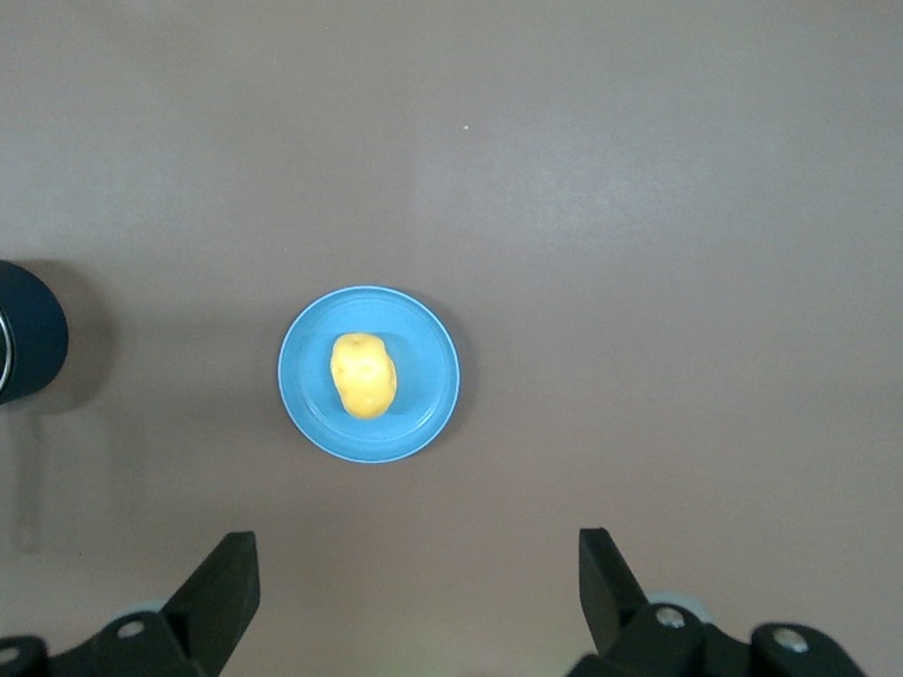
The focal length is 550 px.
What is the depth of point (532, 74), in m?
0.56
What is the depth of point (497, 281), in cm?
59.7
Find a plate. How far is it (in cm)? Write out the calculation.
Pixel: (412, 332)
Opposite edges: (278, 374), (459, 374)
Apparent size = 459 - 278 = 181 px
Actual size ≈ 20.0 cm
Distance = focal length * actual size / apparent size = 550 * 20.0 / 181 = 60.8 cm
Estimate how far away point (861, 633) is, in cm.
66.1
